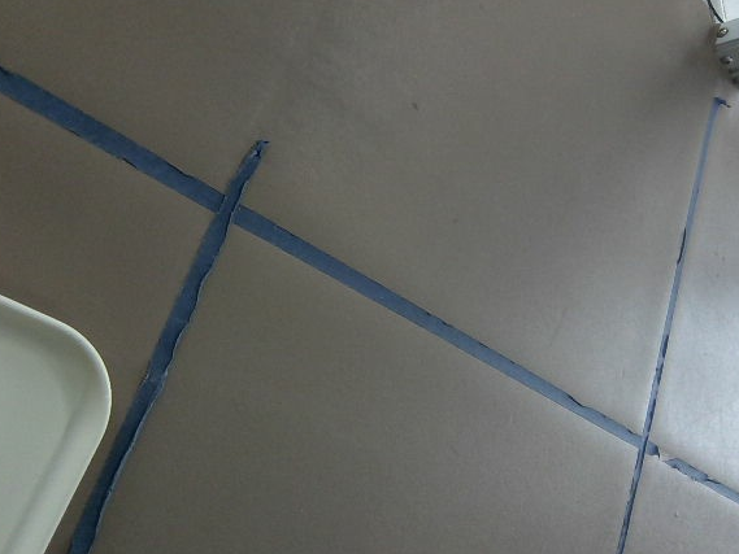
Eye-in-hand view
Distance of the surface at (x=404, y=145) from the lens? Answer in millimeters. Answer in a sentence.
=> The surface at (x=404, y=145) has a depth from the camera of 346 mm.
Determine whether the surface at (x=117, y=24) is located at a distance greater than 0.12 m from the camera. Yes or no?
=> Yes
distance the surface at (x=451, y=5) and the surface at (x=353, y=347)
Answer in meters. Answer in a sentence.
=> From the surface at (x=451, y=5) to the surface at (x=353, y=347) it is 0.216 m.
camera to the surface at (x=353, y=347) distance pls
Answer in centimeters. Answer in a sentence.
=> The surface at (x=353, y=347) has a depth from the camera of 32.0 cm.
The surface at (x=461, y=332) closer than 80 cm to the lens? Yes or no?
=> Yes
